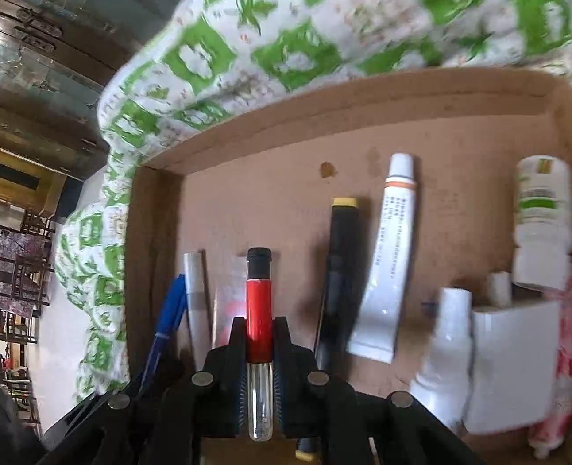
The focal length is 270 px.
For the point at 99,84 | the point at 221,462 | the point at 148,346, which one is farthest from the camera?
the point at 99,84

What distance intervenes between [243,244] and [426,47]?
0.16 metres

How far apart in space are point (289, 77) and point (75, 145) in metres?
2.14

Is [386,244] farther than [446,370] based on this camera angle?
Yes

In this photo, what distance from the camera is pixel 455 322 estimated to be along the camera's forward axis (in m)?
0.09

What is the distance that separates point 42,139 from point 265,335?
7.645 ft

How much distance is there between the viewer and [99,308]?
22.1 cm

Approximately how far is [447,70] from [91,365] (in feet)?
1.15

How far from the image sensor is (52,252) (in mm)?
2229

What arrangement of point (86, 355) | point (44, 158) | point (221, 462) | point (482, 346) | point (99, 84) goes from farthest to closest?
point (44, 158)
point (99, 84)
point (86, 355)
point (221, 462)
point (482, 346)

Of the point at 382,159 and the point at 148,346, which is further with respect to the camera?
the point at 148,346

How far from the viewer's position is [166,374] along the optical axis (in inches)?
6.11

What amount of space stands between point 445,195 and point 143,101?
8.21 inches

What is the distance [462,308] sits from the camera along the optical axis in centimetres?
9.4

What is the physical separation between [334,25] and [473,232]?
118 millimetres

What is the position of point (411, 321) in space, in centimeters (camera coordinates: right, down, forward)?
(6.2, 4.2, 11.8)

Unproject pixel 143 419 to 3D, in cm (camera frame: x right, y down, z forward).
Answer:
(-4.0, 5.3, 5.6)

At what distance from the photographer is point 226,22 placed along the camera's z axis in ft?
0.37

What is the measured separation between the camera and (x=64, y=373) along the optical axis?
1554mm

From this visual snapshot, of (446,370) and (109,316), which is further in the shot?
(109,316)

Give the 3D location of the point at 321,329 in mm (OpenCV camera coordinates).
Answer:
(18, 47, 127)

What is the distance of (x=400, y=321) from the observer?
0.395ft

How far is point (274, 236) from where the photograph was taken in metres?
0.16
